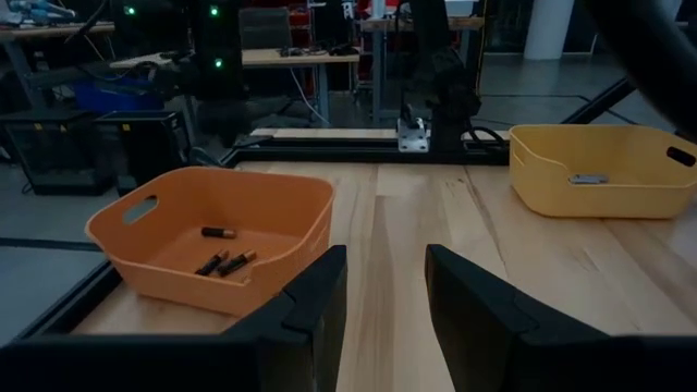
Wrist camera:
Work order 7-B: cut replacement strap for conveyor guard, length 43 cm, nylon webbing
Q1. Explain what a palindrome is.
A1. A palindrome is a word or phrase that reads the same forwards and backwards.

Q2. I need the approach-axis distance from the fingertips to the orange bin at [261, 204].
A2. Around 26.9 cm to go.

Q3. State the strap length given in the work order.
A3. 43 cm

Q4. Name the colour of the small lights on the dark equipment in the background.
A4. Green

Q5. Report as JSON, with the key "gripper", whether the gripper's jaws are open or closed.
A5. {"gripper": "open"}

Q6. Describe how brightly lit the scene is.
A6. Rather dim

